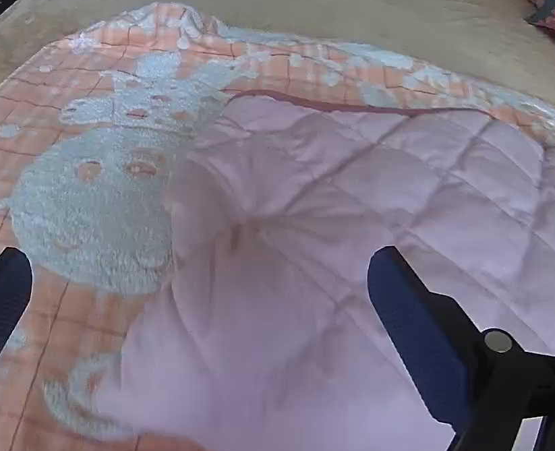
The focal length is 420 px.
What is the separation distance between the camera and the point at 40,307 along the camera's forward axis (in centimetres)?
26.1

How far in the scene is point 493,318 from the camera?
9.10 inches

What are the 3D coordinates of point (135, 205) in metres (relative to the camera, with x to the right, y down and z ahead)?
(-0.120, -0.015, 0.341)

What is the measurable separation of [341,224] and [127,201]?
18.7cm

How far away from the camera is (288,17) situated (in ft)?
2.216

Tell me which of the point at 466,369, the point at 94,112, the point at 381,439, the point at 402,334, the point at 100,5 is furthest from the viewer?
the point at 100,5

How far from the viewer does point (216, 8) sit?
65.7 cm

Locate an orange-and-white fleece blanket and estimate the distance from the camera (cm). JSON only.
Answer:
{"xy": [77, 181], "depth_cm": 34.1}

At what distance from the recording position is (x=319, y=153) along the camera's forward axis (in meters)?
0.310

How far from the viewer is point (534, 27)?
102.0cm

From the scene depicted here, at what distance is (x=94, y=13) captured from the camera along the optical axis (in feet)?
1.901

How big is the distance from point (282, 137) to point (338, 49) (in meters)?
0.311

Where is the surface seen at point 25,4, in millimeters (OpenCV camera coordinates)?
(-455, -395, 578)

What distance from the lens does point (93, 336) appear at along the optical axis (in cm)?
26.1

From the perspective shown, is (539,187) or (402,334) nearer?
(402,334)

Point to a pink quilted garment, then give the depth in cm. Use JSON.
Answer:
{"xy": [400, 195], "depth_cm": 27.2}

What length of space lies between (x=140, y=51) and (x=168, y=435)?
0.459 metres

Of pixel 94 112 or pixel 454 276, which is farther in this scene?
pixel 94 112

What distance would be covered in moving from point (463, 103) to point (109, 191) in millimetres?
492
